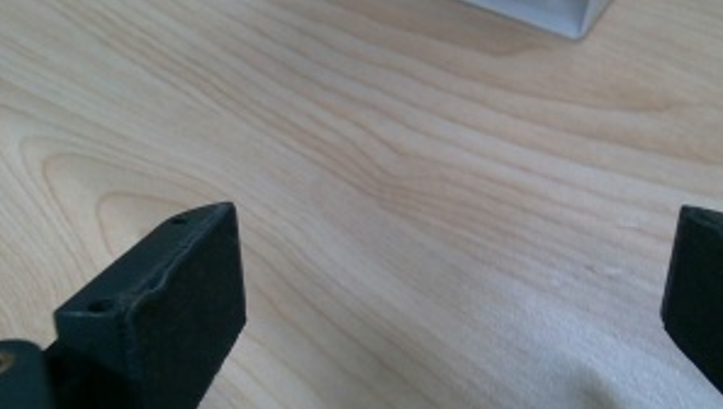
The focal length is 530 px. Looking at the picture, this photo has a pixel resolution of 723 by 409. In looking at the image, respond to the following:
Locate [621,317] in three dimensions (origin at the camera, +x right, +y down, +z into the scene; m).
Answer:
(0.062, 0.027, 0.120)

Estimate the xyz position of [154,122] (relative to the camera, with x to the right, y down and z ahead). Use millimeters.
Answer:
(-68, -27, 184)

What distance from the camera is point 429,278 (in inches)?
5.27

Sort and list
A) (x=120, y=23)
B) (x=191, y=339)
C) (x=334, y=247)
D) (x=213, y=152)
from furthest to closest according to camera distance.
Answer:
(x=120, y=23), (x=213, y=152), (x=334, y=247), (x=191, y=339)

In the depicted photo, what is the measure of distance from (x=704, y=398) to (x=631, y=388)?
1.5 cm

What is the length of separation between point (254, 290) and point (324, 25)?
110mm

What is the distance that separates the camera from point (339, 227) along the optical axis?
0.484ft

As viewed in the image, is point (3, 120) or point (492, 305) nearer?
point (492, 305)

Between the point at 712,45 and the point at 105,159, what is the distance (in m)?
0.203

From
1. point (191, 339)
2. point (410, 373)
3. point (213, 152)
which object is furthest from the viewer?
point (213, 152)

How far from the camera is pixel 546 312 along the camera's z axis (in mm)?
124

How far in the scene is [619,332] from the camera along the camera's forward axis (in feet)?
0.388

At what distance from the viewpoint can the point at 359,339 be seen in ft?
0.420

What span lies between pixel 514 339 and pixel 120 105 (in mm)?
153

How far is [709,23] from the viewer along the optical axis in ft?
0.571

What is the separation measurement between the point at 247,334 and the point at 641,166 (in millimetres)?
116

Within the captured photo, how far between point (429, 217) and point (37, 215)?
117 mm

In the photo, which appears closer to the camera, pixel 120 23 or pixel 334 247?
pixel 334 247

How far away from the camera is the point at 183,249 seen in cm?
7.7

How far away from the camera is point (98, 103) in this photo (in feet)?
0.635

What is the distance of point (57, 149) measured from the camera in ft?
0.598

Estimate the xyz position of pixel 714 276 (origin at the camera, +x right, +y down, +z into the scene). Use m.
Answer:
(0.055, 0.011, 0.077)

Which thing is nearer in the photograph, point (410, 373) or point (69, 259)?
point (410, 373)
